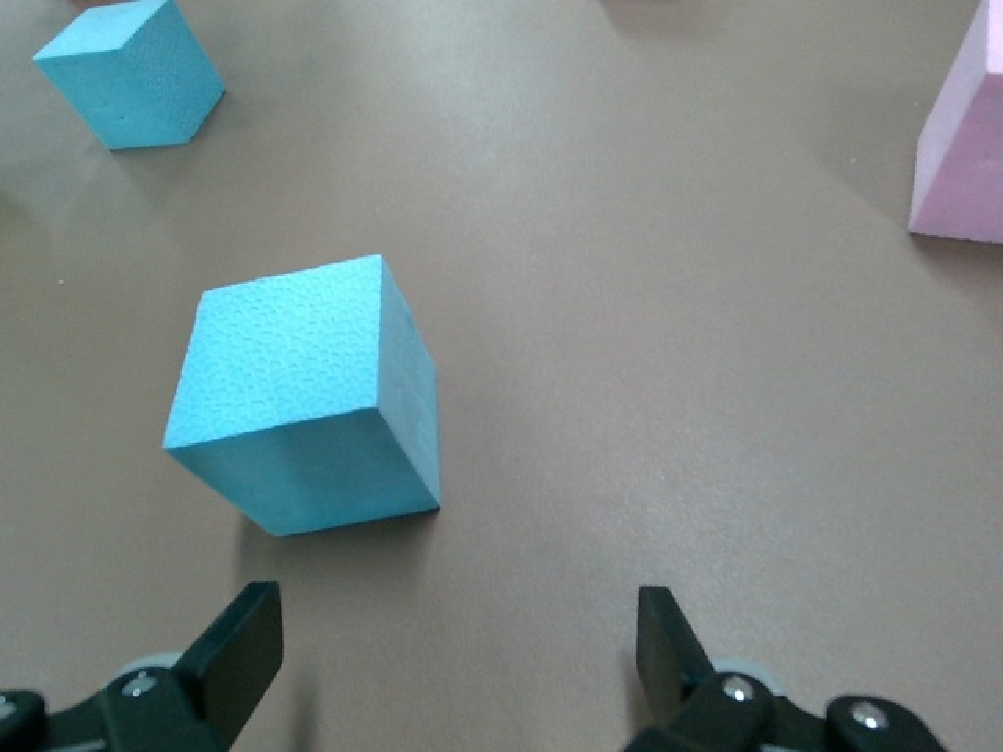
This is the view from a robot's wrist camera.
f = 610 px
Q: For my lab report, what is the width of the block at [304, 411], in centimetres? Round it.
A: 9 cm
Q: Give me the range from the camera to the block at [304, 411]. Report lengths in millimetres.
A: 161 mm
